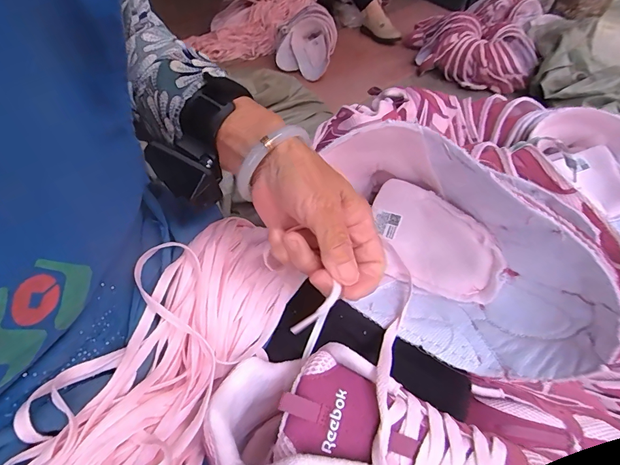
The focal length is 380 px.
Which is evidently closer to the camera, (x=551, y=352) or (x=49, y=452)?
(x=49, y=452)

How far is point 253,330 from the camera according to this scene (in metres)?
0.297

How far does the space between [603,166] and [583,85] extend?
1018 mm

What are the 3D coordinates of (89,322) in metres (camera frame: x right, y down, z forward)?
(-0.141, 0.057, 0.235)

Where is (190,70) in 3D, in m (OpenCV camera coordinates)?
(-0.091, -0.123, 0.284)

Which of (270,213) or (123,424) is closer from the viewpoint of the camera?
(123,424)

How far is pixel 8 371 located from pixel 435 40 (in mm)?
1740

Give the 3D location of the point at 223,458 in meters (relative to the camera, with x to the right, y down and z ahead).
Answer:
(-0.054, 0.141, 0.233)

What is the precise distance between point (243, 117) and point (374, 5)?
1.841m

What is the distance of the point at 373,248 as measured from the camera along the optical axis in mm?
274

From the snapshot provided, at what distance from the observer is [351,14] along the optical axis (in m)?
1.861

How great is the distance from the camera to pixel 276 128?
270 millimetres

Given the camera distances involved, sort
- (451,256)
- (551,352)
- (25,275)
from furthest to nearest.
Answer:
1. (451,256)
2. (551,352)
3. (25,275)

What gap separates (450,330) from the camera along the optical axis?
11.24 inches

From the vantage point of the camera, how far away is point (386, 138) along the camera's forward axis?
1.082ft

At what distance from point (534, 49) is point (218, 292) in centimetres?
173.8

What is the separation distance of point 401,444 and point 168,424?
0.139 metres

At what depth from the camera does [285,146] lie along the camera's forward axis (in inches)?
10.11

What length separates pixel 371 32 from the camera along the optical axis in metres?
1.794

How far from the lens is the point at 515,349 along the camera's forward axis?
260mm

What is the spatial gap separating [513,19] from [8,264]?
2.209 m

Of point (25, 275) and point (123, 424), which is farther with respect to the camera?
point (123, 424)

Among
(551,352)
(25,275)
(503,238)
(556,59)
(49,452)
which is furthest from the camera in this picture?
(556,59)
